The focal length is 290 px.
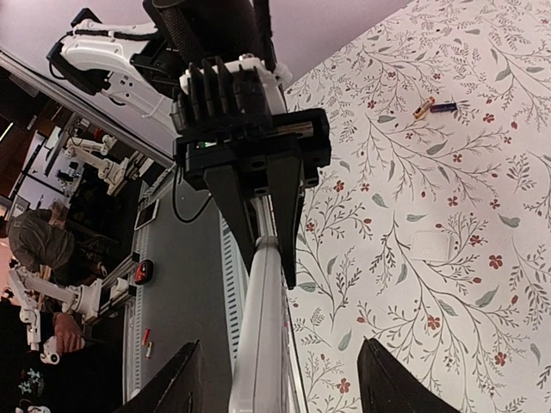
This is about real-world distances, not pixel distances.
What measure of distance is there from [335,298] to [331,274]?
1.38 inches

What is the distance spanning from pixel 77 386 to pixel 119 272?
40.5 centimetres

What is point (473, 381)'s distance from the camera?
215 mm

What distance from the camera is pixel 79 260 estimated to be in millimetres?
2450

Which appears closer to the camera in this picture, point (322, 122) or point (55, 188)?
point (322, 122)

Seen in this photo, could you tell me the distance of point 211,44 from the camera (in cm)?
16.9

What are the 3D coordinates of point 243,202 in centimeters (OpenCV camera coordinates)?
(-2.0, -0.2, 17.2)

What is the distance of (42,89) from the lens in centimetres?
55.4

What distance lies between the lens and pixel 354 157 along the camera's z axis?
0.451m

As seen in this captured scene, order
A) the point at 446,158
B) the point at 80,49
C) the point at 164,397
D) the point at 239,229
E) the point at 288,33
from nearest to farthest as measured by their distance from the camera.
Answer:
the point at 164,397 → the point at 239,229 → the point at 80,49 → the point at 446,158 → the point at 288,33

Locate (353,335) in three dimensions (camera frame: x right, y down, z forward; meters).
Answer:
(0.094, 0.160, 0.329)

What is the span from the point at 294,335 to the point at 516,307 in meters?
0.287

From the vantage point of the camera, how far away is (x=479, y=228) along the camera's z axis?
0.280 meters

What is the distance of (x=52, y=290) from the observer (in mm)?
776

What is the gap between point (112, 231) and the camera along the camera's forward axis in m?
3.486

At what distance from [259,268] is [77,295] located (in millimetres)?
1033

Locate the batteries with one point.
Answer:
[435, 107]

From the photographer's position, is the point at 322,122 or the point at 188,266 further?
the point at 188,266
